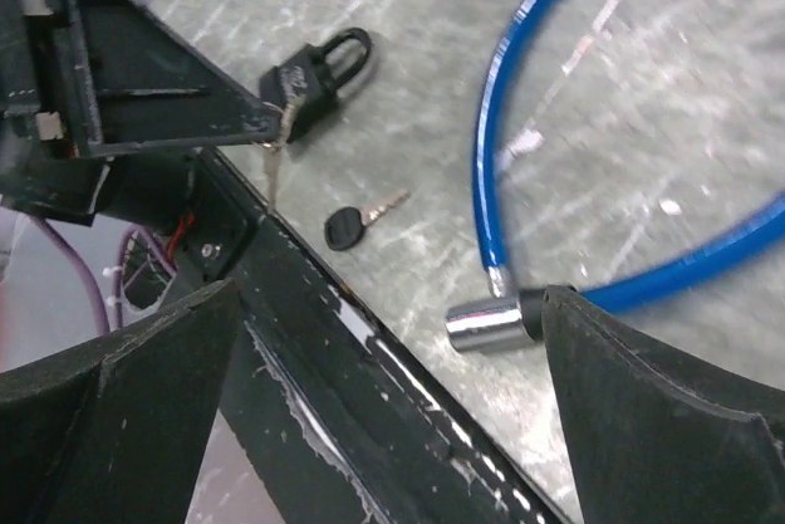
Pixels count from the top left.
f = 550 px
> In the camera image, which side of the lock near (x=304, y=76) is the hand on: right or left?
[a] right [b] left
a
> Express, in the camera's frame, the shift needed to bring the lock near (x=304, y=76) to the location of the key near (x=349, y=220): left/right, up/down, forward/back.
[a] right 1.3 inches, down 3.9 inches, back 1.2 inches [b] right 1.3 inches, up 3.9 inches, back 1.2 inches [c] left 1.3 inches, down 3.9 inches, back 1.2 inches [d] left 1.3 inches, up 3.9 inches, back 1.2 inches
a
